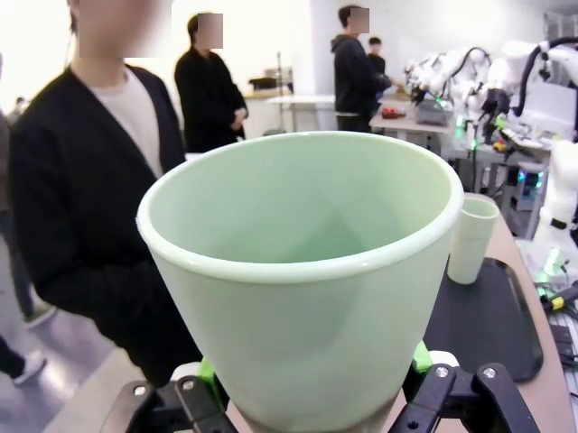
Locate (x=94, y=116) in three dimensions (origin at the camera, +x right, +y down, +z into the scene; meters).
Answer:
(-0.324, -0.176, 0.466)

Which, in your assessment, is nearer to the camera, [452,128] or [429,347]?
[429,347]

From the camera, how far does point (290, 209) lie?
12.1 cm

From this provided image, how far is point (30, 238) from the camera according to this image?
1.343 ft

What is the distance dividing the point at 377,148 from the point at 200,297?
0.073 meters

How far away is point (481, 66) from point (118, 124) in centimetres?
219.1

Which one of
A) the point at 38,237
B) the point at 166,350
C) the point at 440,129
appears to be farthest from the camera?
the point at 440,129

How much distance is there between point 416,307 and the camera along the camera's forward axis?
2.64 inches

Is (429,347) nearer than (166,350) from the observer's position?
Yes

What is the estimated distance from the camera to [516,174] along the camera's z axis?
1962 millimetres

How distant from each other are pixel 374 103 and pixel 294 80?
1601mm

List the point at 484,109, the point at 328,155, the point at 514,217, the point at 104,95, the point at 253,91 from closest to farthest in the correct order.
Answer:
the point at 328,155 → the point at 104,95 → the point at 484,109 → the point at 514,217 → the point at 253,91

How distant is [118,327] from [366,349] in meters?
0.599

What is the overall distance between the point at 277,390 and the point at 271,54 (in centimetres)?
505.0

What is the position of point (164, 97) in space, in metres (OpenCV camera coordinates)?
(-0.268, -0.270, 0.651)

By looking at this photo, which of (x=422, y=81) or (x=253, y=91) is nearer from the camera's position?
(x=422, y=81)

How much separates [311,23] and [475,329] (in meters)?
3.644

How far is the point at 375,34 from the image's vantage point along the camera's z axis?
421.3 centimetres

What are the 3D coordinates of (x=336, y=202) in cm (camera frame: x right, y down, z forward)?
(1.8, -0.7, 11.9)

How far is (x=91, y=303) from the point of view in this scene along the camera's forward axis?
18.67 inches

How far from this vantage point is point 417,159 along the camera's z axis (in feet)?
0.300

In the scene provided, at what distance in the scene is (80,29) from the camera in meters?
0.415

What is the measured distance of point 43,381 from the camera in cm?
122.8
